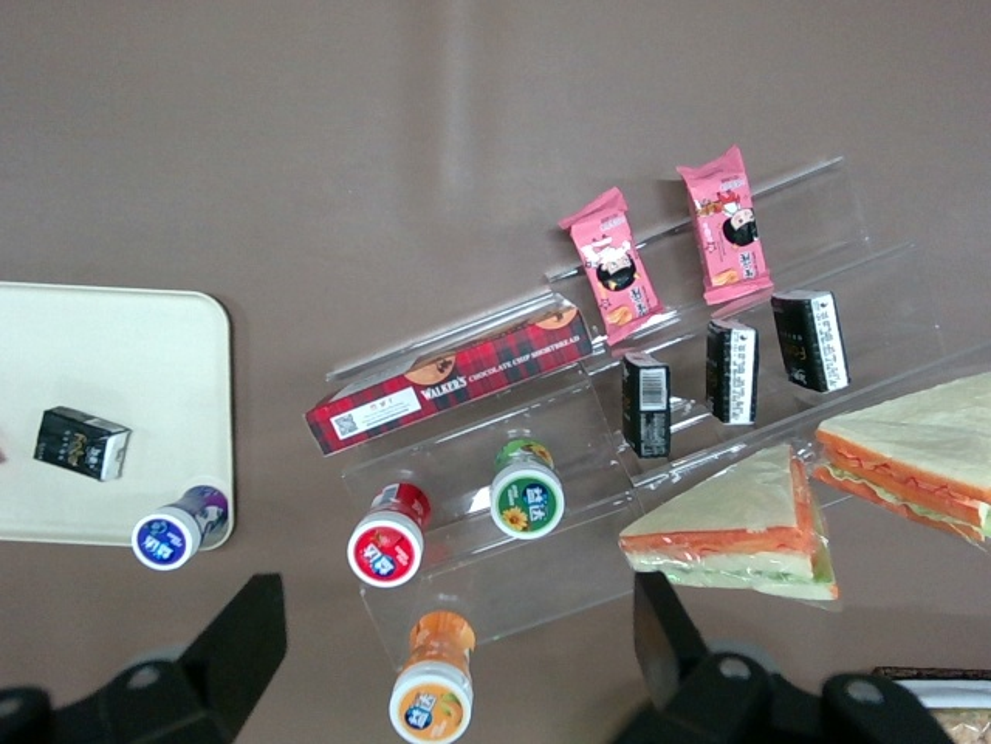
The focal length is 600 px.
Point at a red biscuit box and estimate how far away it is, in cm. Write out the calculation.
Location: (394, 399)
Endpoints: (312, 431), (583, 326)
Size in the image = sqrt((583 - 312)^2 + (431 - 326)^2) = 291 px
Physical size ≈ 23.5 cm
Depth = focal length * physical size / size in the image = 600 * 23.5 / 291 = 48.5 cm
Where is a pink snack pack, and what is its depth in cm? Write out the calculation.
Location: (720, 202)
Endpoints: (709, 163), (740, 297)
Size in the image = sqrt((740 - 709)^2 + (297 - 163)^2) = 138 px
Physical size ≈ 11.8 cm
Depth = focal length * physical size / size in the image = 600 * 11.8 / 138 = 51.3 cm
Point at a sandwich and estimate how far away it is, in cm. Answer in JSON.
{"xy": [745, 530], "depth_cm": 37.8}
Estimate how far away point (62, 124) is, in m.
0.55
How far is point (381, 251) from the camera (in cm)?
57.2
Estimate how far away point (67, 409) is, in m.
0.59
